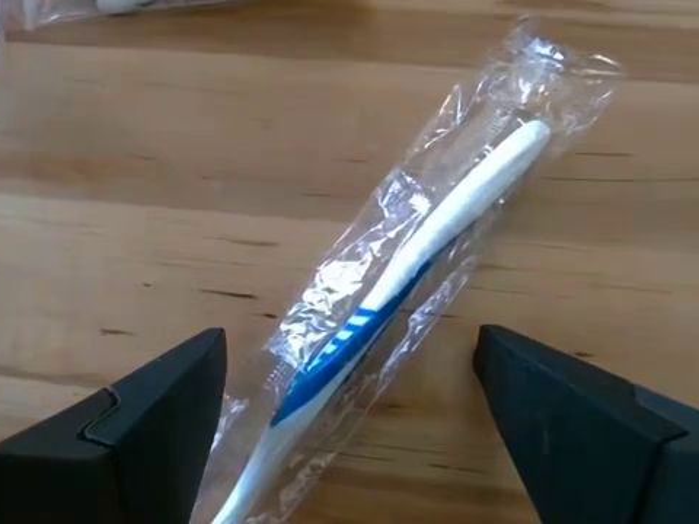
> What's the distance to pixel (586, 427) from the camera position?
Roughly 0.07 m from the viewpoint.
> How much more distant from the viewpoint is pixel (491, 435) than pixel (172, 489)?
Looks like 0.04 m.
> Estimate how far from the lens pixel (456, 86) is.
I'd say 0.12 m.
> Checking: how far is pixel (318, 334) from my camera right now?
Close to 0.11 m.
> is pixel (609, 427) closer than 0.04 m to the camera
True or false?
false
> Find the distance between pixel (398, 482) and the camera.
The camera is 0.11 m from pixel (398, 482).
